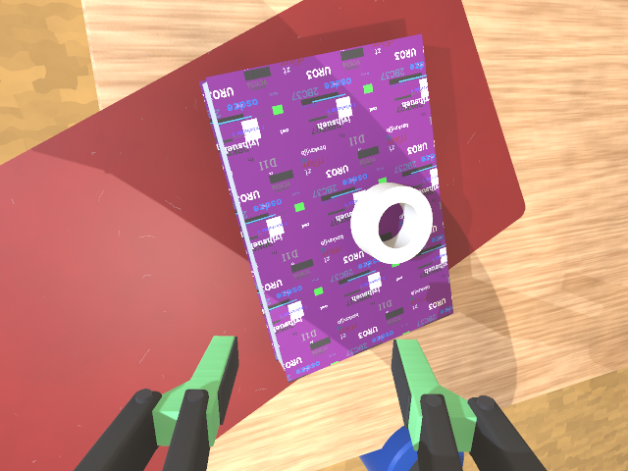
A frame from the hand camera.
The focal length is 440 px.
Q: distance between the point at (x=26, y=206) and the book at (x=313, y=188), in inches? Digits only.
6.9
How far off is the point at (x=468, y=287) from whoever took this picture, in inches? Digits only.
16.0
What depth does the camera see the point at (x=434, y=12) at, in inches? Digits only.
12.9
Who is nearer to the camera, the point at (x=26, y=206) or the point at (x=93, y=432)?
point at (x=26, y=206)
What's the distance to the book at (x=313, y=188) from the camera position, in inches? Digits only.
11.5
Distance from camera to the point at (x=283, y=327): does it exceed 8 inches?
yes
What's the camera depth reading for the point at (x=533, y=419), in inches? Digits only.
58.9
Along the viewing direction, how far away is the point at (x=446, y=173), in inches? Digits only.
14.4
